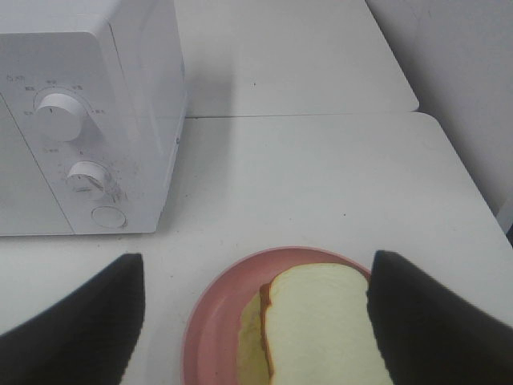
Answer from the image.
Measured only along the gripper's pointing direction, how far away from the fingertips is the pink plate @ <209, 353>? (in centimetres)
18.4
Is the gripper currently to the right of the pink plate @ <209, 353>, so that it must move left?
Yes
